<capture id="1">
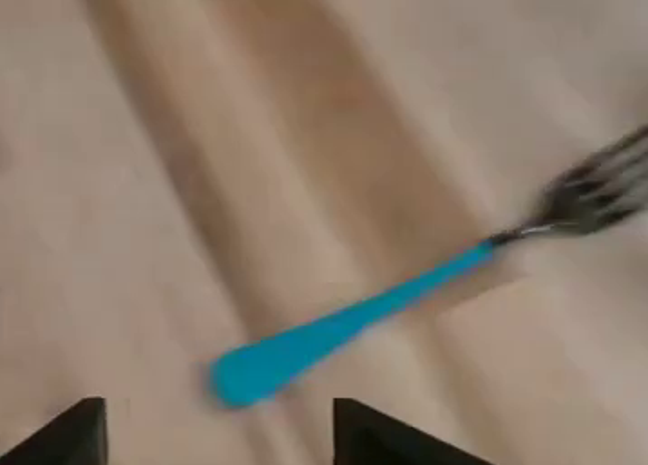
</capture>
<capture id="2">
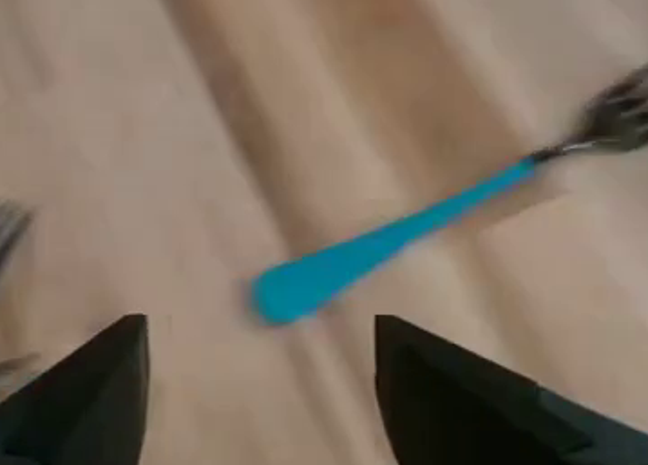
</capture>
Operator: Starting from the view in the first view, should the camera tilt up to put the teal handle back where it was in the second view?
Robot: No
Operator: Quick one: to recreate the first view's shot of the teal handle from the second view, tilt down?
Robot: No
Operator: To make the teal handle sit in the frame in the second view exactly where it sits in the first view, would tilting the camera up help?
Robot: Yes
